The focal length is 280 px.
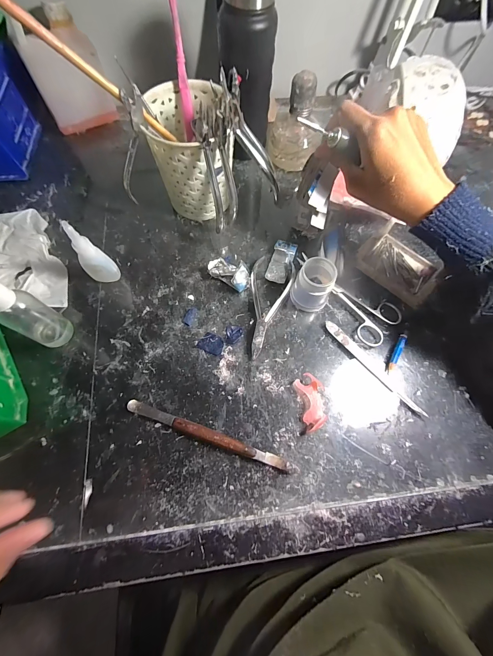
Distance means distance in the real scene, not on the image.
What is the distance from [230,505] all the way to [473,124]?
0.65 meters

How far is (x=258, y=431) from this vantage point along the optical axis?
10.83 inches

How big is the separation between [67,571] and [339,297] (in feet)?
1.21

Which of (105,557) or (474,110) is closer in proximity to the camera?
(105,557)

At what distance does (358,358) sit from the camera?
303 mm

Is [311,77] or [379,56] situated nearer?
[311,77]

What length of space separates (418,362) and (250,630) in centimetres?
30.9

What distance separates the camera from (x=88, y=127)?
420 mm

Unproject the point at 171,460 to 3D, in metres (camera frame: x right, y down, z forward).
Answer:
(-0.072, 0.127, 0.264)

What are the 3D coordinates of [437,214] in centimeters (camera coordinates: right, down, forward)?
(16.1, -9.6, 23.3)

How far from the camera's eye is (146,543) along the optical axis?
24.0 cm

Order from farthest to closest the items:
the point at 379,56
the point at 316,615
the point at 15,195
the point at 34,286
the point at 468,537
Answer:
1. the point at 379,56
2. the point at 15,195
3. the point at 34,286
4. the point at 468,537
5. the point at 316,615

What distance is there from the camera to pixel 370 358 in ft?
0.99

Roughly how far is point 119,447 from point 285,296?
0.23 m

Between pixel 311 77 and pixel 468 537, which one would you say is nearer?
pixel 468 537

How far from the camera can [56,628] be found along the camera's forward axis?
79.0 cm

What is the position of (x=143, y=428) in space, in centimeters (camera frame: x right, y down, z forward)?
(-10.2, 10.0, 27.2)

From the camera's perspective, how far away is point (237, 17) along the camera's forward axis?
28.0cm

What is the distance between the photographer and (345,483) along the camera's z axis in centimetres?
25.9

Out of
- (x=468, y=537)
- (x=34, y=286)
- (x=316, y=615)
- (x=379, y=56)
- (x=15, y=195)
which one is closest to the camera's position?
(x=316, y=615)

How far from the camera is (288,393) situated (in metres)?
0.29

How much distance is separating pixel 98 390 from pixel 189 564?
7.07 inches

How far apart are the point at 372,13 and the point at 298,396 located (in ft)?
1.86
